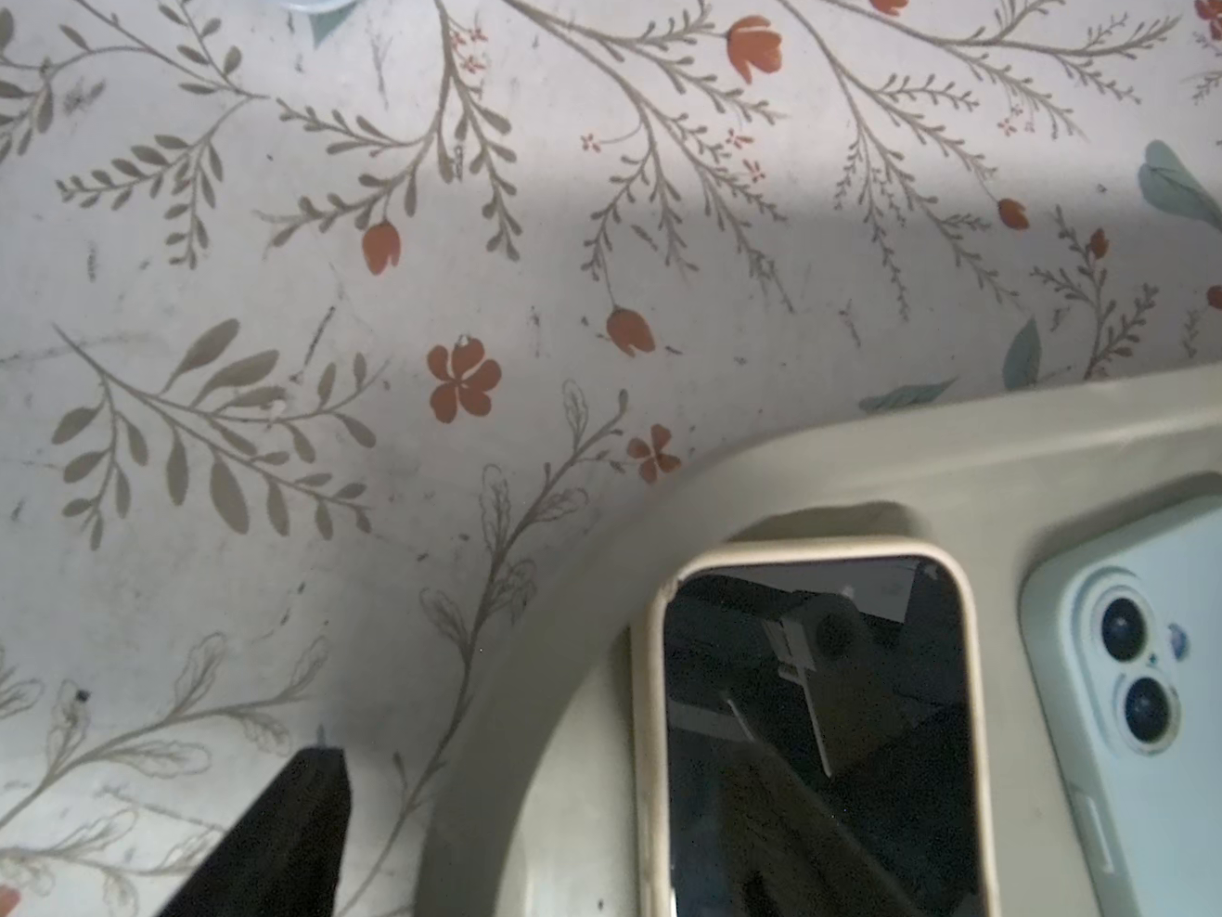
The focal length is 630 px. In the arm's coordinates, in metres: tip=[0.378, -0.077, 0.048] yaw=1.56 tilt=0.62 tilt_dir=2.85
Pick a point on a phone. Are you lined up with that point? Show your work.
Phone: pixel (1221, 813)
Spot straight below the gripper: (491, 706)
Gap right in the image ≈ 0.179 m
Gap up in the image ≈ -0.031 m
Image right, in the arm's axes = (cos(yaw), sin(yaw)) = (cos(1.56), sin(1.56)) = (0.011, 1.000)
Image up, in the arm's axes = (-sin(yaw), cos(yaw)) = (-1.000, 0.011)
Move = gap right × image right + gap up × image up = 0.179 × (0.011, 1.000) + (-0.031) × (-1.000, 0.011) = (0.033, 0.179) m
New position = tip + move = (0.378, -0.077) + (0.033, 0.179) = (0.411, 0.102) m
Length of the move = √(0.033² + 0.179²) = 0.182 m
Lined up (within 0.02 m)? 0.182 ≥ 0.02, so no
